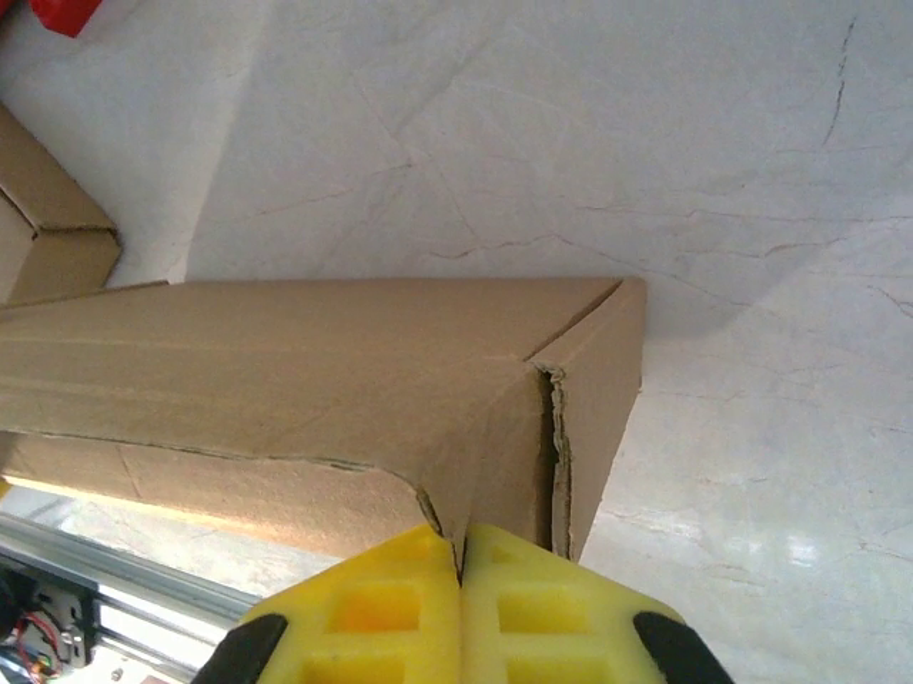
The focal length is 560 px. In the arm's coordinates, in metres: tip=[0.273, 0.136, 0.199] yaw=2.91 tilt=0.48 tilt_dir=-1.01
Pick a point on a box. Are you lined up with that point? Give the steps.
Box: pixel (59, 241)
Where the gripper would land: (595, 370)
Error right in the picture ≈ -0.311 m
Error up in the picture ≈ 0.069 m
Picture right, in the arm's axes = (cos(yaw), sin(yaw)) = (cos(2.91), sin(2.91)) = (-0.973, 0.230)
Picture up, in the arm's axes = (-sin(yaw), cos(yaw)) = (-0.230, -0.973)
Move = error right × picture right + error up × picture up = -0.311 × (-0.973, 0.230) + 0.069 × (-0.230, -0.973) = (0.287, -0.139) m
Goal = tip + move = (0.273, 0.136) + (0.287, -0.139) = (0.560, -0.003) m
Distance to move = √(0.287² + (-0.139)²) = 0.319 m
Lined up (within 0.02 m)? 0.319 ≥ 0.02, so no
